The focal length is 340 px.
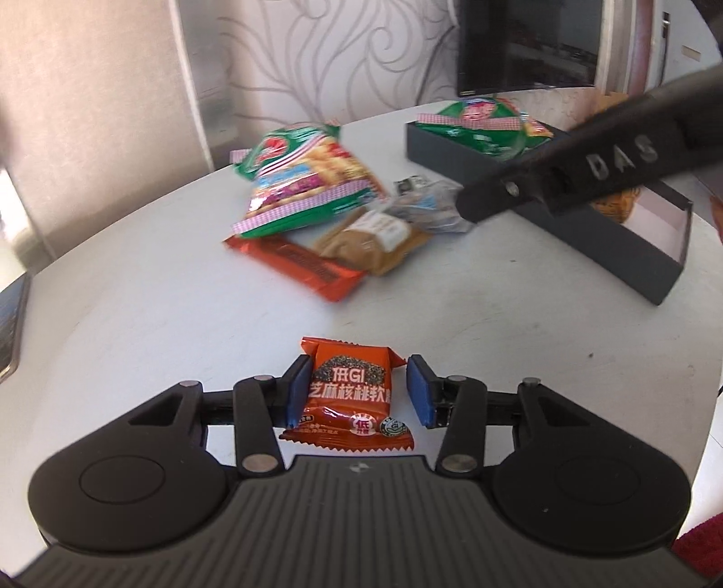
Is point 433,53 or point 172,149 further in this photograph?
point 433,53

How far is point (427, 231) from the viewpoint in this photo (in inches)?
9.15

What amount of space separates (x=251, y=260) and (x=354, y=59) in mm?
475

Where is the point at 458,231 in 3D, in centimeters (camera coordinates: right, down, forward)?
(7.5, -4.0, 25.1)

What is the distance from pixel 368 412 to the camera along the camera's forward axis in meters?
0.131

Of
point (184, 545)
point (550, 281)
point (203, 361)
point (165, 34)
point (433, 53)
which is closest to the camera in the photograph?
point (184, 545)

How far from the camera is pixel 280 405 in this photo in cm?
10.1

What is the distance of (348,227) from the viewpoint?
0.712 feet

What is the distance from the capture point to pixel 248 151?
28.5cm

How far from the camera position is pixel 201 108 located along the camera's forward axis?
37.0cm

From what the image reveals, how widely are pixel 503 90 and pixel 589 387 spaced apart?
0.764 meters

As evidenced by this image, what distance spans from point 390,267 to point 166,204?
0.285m

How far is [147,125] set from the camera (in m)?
0.343

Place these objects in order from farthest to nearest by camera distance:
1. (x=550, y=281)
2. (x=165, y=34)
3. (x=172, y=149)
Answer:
(x=172, y=149), (x=165, y=34), (x=550, y=281)

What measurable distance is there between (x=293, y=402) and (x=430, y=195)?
0.602ft

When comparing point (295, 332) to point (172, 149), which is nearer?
point (295, 332)

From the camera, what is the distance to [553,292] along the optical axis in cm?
20.6

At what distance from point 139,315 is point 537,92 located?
3.988 feet

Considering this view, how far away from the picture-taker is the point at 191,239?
28.0cm

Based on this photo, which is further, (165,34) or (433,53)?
(433,53)

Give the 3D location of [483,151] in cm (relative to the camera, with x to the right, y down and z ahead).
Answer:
(11.9, -12.8, 29.4)

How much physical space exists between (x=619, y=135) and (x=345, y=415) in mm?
137

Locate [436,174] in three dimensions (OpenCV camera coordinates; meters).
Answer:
(0.078, -0.112, 0.330)
